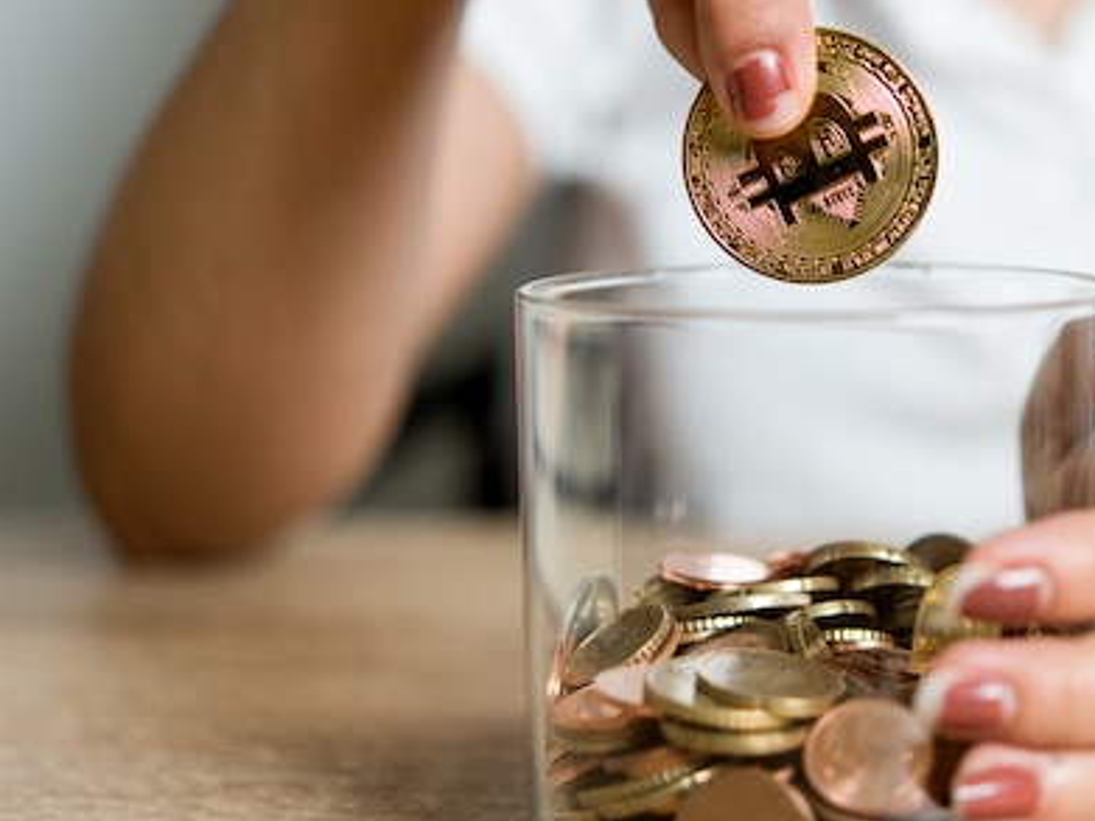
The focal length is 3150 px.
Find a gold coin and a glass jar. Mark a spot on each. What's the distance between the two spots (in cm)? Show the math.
Gold coin: at (819, 172), depth ≈ 49.9 cm
Glass jar: at (785, 573), depth ≈ 48.9 cm
Offset in the image plane ≈ 6.3 cm
Depth offset = 49.9 - 48.9 = 1.0 cm
Total distance = sqrt(offset in the image plane^2 + depth offset^2) = sqrt(6.3^2 + 1.0^2) = 6.4 cm
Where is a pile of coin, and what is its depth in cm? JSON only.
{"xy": [768, 738], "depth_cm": 44.7}
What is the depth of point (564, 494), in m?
0.508
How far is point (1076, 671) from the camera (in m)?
0.456
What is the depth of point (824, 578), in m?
0.485
